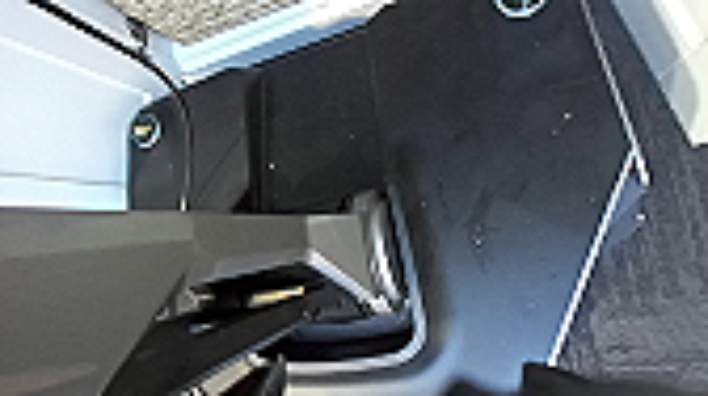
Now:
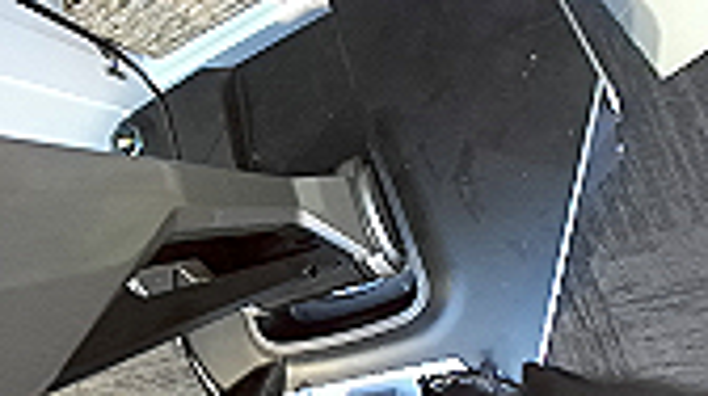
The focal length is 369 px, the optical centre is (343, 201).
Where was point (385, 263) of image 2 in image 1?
[386, 304]
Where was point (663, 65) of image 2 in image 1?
[696, 133]
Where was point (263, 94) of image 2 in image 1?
[286, 103]
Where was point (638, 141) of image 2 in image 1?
[658, 202]
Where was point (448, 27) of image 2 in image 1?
[484, 69]
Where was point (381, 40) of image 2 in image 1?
[414, 70]
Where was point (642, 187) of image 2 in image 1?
[655, 250]
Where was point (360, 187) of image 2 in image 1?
[372, 224]
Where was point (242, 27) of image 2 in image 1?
[272, 27]
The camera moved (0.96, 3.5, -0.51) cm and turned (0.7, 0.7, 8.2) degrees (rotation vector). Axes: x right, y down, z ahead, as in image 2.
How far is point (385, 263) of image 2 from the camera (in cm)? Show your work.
In image 1: (386, 304)
Lens distortion: small
Without the rotation = (386, 304) rotated by (-0.7, -0.7, -8.2) degrees = (396, 302)
Shift in y = 302 − 263 = 39 px
Pixels from centre = 302 − 201 = 101 px
Depth = (focal length × move down − pixels from centre × move ahead) ÷ shift = (369 × 3.5 − 101 × (-0.51)) ÷ 39 = (1291.5 − (-51.51)) ÷ 39 = 1343.01 ÷ 39 = 34.4 cm
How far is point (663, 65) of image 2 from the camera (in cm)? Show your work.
In image 1: (696, 133)
Lens distortion: small
Without the rotation = (696, 133) rotated by (-0.7, -0.7, -8.2) degrees = (674, 90)
Shift in y = 90 − 65 = 25 px
Pixels from centre = 90 − 201 = -111 px
Depth = (focal length × move down − pixels from centre × move ahead) ÷ shift = (369 × 3.5 − (-111) × (-0.51)) ÷ 25 = (1291.5 − 56.61) ÷ 25 = 1234.89 ÷ 25 = 49.4 cm
